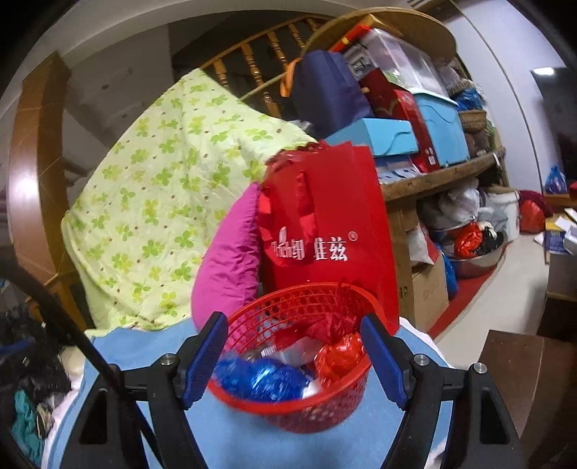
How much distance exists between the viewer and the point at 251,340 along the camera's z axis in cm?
34.5

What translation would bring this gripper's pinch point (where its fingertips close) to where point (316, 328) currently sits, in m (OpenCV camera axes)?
(0.026, 0.046, 0.108)

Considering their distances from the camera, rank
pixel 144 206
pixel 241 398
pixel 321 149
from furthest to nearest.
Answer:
pixel 144 206, pixel 321 149, pixel 241 398

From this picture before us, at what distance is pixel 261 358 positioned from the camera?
0.23m

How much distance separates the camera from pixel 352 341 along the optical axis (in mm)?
220

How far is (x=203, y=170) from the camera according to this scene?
0.81 metres

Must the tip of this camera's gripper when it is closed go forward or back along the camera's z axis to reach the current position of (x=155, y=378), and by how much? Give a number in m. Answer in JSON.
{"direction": "back", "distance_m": 0.063}

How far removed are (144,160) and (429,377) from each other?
1.37 m

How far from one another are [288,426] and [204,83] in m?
1.53

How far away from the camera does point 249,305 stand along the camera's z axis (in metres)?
0.36

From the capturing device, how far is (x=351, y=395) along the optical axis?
20.5cm

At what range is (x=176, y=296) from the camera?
911 millimetres

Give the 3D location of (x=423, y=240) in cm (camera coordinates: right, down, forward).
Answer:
(46.1, -4.8, 68.5)

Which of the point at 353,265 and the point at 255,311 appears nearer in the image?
the point at 353,265

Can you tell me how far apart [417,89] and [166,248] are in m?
1.34

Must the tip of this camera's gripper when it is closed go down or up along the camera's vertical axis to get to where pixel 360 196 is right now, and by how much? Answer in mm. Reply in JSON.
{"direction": "up", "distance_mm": 114}

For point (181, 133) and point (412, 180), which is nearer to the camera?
point (412, 180)

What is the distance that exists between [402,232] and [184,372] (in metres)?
0.63

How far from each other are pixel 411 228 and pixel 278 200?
0.44 meters

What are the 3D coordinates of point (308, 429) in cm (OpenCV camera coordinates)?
(2.0, 22.1, 21.6)

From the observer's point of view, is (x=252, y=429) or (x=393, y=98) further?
(x=393, y=98)

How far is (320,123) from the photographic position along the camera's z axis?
64.7cm

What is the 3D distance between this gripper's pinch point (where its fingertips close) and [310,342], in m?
0.14

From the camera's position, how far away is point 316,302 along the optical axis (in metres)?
0.36

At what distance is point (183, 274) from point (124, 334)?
42.3 centimetres

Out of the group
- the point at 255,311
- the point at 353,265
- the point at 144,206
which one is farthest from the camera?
the point at 144,206

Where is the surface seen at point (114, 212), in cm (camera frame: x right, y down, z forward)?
(-97.2, -22.9, 91.1)
